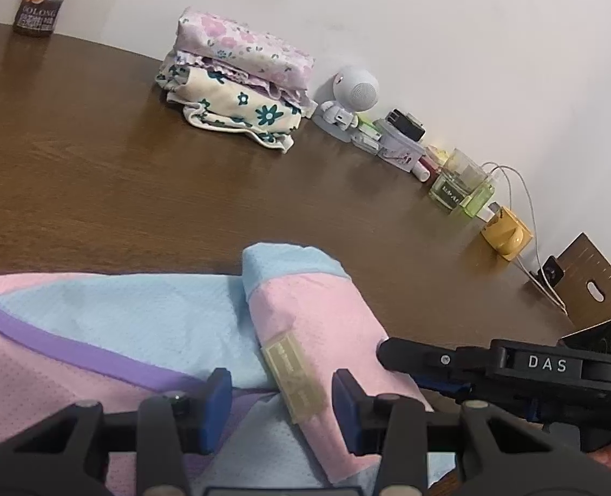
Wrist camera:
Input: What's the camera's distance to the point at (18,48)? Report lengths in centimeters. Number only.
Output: 34.3
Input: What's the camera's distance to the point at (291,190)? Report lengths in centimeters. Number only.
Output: 40.7
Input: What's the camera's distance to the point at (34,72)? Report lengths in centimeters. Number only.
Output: 31.9
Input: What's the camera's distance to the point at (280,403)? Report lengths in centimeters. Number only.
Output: 17.8
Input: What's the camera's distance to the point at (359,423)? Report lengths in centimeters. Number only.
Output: 9.9
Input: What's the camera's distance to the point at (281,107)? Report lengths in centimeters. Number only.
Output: 45.7
